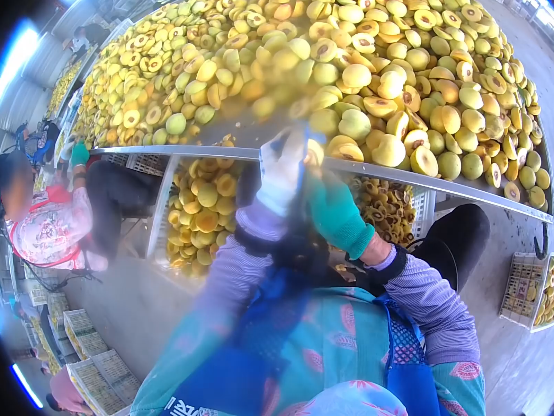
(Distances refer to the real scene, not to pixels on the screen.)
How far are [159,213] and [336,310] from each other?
665 millimetres

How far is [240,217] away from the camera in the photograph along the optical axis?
0.291 m

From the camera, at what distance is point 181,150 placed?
0.454 m

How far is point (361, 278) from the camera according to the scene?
38.4cm

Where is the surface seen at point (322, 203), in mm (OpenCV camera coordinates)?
(55, -5, 252)

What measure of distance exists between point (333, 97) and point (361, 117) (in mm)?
72

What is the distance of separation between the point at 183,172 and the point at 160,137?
0.686 ft

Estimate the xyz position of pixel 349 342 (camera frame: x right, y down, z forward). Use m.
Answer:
(0.081, 0.158, 0.201)

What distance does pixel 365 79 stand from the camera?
1.141 ft

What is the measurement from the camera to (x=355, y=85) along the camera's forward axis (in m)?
0.359

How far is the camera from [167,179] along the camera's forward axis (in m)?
0.686

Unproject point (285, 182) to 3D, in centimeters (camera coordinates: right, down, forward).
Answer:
(1.0, -3.2, 26.1)

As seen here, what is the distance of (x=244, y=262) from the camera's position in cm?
29.7

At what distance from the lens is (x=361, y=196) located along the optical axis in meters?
0.577

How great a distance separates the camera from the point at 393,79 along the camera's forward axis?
325mm

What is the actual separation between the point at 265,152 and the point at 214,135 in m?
0.287
